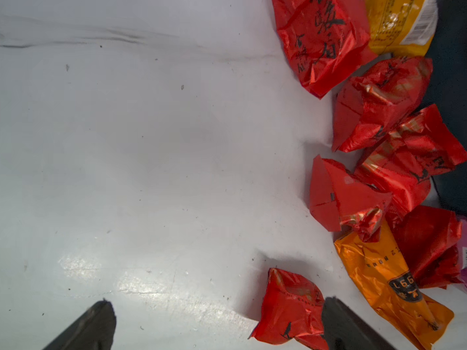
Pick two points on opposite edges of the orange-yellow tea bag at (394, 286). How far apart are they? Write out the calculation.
Actual span ≈ 12.0 cm
Edge pixels: (355, 232), (435, 341)
Span in pixels = √((435 − 355)² + (341 − 232)²) = 135 px
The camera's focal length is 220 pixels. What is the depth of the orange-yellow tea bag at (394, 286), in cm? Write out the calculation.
Depth = focal length × actual span / span in pixels = 220 × 12.0 / 135 = 19.6 cm
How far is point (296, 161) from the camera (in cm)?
18.9
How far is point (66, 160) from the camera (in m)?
0.14
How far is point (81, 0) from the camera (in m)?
0.13
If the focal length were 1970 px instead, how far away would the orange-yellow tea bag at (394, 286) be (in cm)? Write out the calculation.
Depth = focal length × actual span / span in pixels = 1970 × 12.0 / 135 = 175.1 cm
